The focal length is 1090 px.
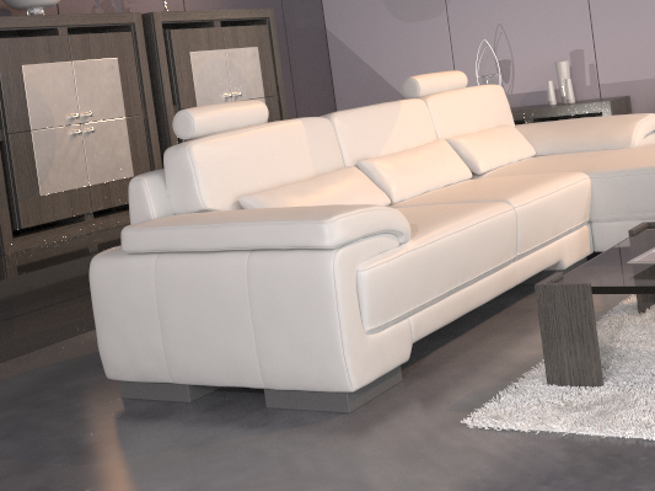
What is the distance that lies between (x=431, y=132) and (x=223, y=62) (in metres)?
1.96

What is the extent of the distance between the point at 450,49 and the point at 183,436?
4.76m

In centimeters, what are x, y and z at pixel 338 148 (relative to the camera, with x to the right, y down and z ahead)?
(4, -36, 408)

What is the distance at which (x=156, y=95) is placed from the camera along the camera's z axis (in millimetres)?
5857

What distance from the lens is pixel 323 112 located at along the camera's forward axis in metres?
7.72

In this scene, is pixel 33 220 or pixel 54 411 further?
pixel 33 220

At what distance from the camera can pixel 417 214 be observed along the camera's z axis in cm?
364

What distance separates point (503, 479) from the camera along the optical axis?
7.80 ft

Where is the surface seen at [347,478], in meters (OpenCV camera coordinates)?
(0.05, 0.51, 2.52)

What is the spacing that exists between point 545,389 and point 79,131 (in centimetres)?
310

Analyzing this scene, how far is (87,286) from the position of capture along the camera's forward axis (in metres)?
4.57

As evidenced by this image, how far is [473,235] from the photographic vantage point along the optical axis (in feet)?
11.4

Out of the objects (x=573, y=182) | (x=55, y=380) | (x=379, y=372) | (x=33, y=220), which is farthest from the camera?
(x=33, y=220)

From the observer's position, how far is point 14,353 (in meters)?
4.27

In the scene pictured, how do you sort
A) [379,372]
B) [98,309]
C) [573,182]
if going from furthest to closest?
[573,182] → [98,309] → [379,372]

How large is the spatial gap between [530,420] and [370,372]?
0.50 meters

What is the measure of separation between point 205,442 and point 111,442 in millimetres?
293

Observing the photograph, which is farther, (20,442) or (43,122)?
(43,122)

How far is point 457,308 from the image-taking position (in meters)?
3.42

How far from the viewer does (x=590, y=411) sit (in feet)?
8.74

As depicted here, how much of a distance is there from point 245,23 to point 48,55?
5.88ft

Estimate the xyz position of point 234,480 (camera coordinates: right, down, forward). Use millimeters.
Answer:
(-214, 537, 2613)

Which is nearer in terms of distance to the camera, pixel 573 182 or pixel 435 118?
pixel 573 182
